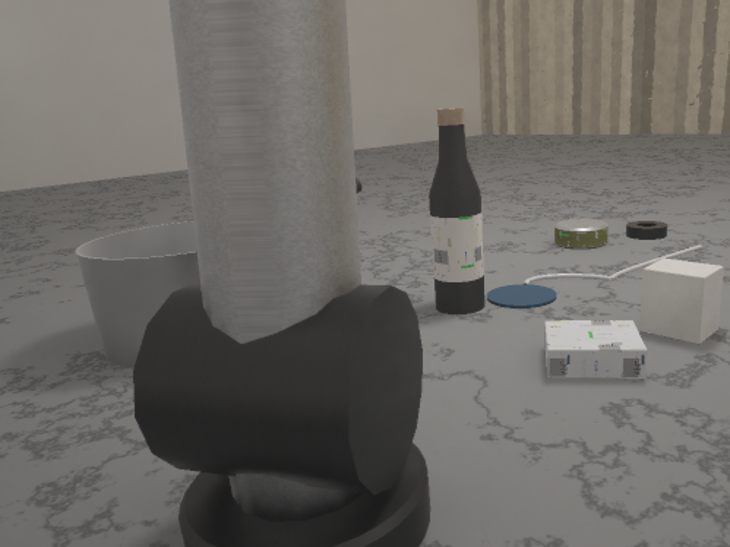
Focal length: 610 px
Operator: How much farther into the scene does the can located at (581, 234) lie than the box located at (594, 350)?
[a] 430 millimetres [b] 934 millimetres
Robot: a
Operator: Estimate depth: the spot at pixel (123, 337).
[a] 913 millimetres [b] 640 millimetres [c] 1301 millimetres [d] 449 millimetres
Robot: b
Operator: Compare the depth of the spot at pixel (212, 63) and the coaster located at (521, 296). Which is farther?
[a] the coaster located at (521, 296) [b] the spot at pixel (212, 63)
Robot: a
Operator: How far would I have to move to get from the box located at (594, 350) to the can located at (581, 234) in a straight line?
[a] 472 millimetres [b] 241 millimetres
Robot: a
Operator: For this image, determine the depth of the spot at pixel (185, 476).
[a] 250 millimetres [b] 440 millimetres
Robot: b
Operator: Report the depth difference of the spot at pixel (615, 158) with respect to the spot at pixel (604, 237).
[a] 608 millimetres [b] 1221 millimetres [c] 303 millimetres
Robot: b
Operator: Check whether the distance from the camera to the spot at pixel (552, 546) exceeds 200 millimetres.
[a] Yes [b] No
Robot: a
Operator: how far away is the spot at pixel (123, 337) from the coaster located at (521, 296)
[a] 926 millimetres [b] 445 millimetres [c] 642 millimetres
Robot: b
